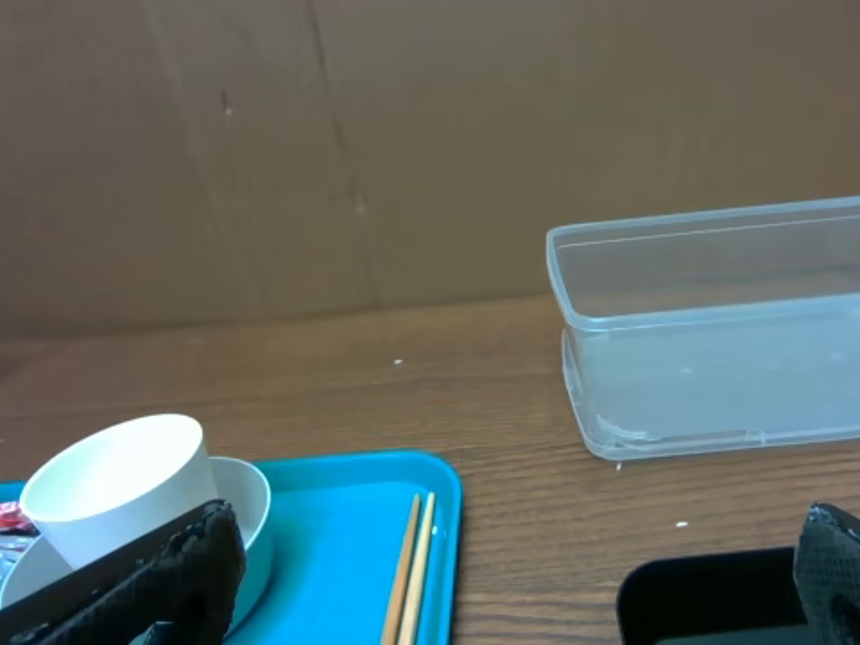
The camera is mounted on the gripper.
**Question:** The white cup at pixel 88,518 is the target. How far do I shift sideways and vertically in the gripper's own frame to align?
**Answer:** 7.2 inches to the left, 4.2 inches down

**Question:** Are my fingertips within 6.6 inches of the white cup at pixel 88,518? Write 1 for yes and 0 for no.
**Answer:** 0

